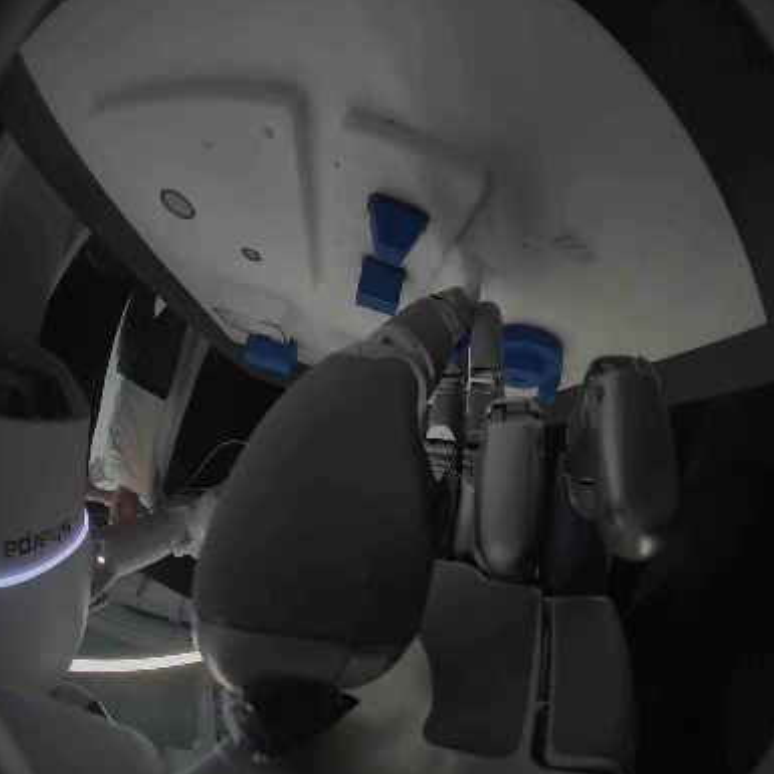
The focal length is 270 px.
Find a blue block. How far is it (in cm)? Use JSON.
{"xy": [395, 226], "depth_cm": 9.5}
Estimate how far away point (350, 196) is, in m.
0.097
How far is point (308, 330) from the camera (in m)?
0.275
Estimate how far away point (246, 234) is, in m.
0.130
